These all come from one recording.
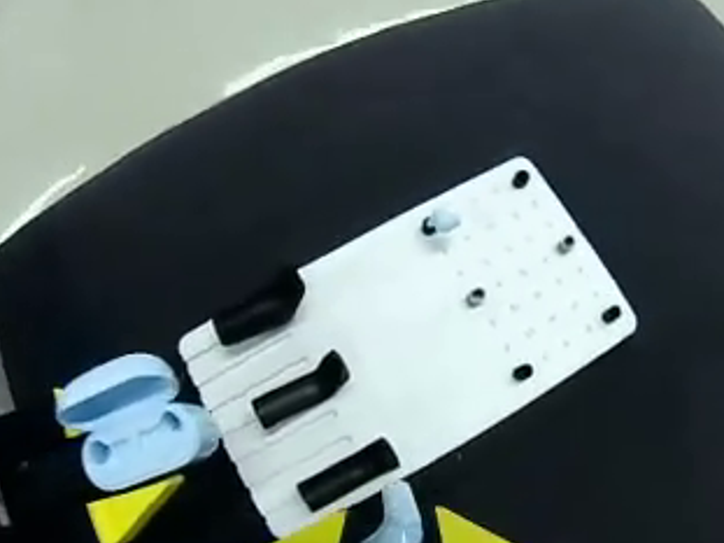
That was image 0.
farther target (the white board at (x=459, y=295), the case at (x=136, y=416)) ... the white board
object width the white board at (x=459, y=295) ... 0.158 m
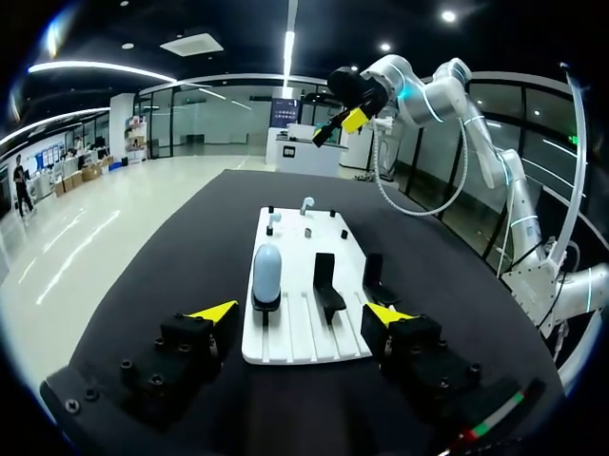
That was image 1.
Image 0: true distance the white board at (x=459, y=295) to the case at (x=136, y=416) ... 0.233 m
